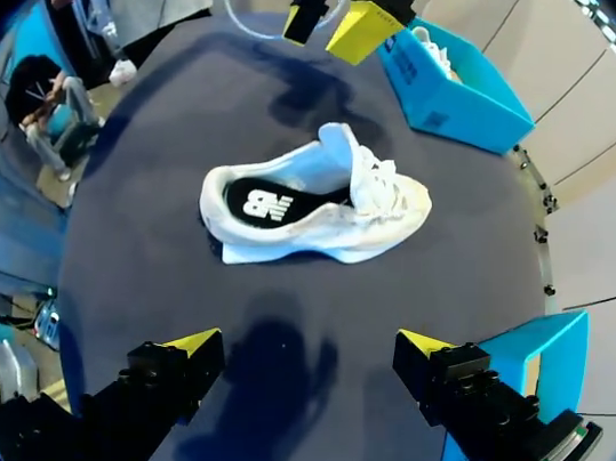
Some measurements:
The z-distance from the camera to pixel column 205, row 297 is 27.2 cm.
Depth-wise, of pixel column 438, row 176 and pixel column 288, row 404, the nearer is pixel column 288, row 404.
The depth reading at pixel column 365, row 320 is 28.6 cm.
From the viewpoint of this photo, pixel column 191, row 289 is 27.3 cm away.
